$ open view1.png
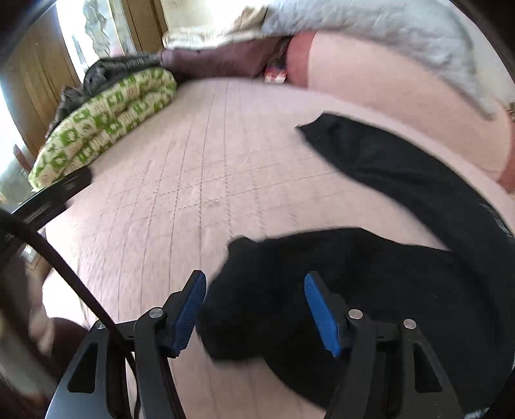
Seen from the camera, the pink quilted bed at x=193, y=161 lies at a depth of twenty-seven centimetres.
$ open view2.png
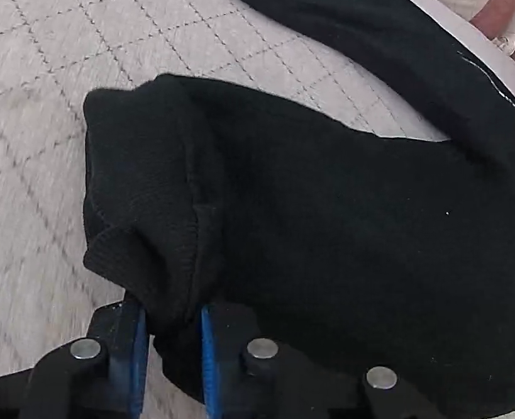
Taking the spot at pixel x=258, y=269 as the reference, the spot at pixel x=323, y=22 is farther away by twelve centimetres.
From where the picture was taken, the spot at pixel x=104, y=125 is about fourteen centimetres away.
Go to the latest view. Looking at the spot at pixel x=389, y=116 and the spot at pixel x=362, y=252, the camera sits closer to the spot at pixel x=362, y=252.
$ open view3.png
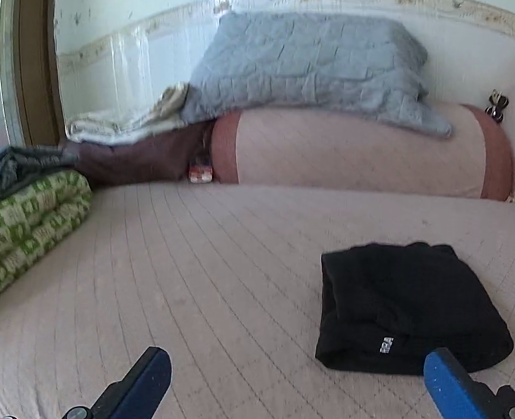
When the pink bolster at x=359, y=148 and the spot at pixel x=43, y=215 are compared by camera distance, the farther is the pink bolster at x=359, y=148.
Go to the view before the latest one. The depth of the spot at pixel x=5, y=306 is twelve centimetres.
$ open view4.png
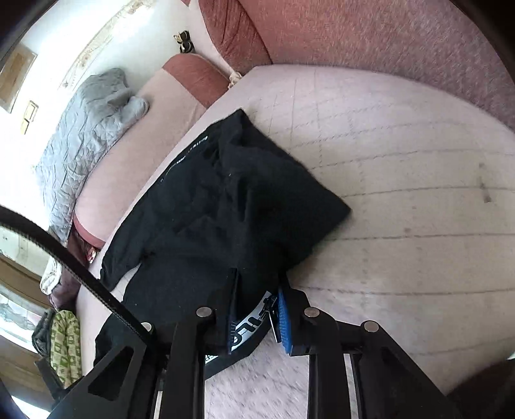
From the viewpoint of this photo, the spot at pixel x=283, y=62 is forty-one centimetres away.
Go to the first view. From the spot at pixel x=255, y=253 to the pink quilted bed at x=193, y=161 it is eighteen centimetres.
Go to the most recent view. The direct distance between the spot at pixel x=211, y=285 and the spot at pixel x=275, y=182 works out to ten centimetres.
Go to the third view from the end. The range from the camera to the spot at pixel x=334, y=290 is nineteen centimetres.
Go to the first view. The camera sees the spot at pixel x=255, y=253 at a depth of eighteen centimetres.
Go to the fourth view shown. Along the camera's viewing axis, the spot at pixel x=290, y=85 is twenty-seven centimetres out.
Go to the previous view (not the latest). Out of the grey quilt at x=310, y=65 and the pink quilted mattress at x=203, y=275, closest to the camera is the pink quilted mattress.
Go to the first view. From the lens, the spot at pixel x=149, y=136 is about thirty-four centimetres away.
